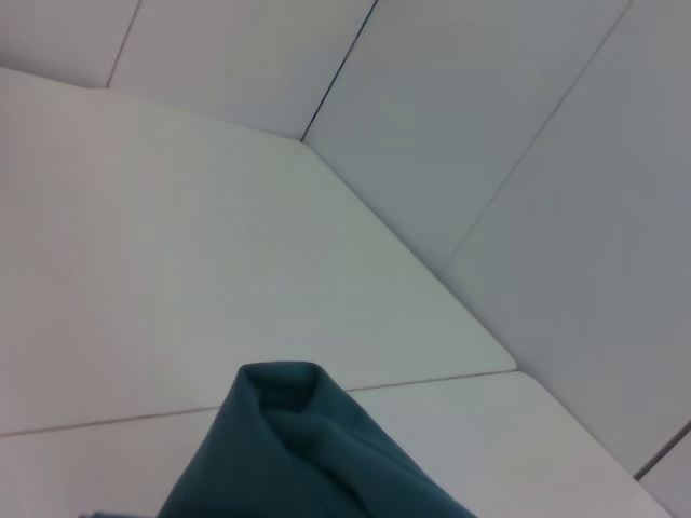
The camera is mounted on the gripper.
lens-to-surface at (x=73, y=287) distance ... 21.6 in
the surface at (x=306, y=326) depth (from camera) ... 27.2 in
depth reading for the surface at (x=430, y=56) ... 40.3 in
the surface at (x=272, y=63) compared to the surface at (x=30, y=396), nearer ... the surface at (x=30, y=396)
which nearer the surface at (x=53, y=267) or the surface at (x=588, y=76) ... the surface at (x=53, y=267)
estimated 3D distance, the surface at (x=73, y=287) to the surface at (x=30, y=396) ... 5.2 in
line length the surface at (x=272, y=63) to the surface at (x=588, y=76) ... 18.7 in
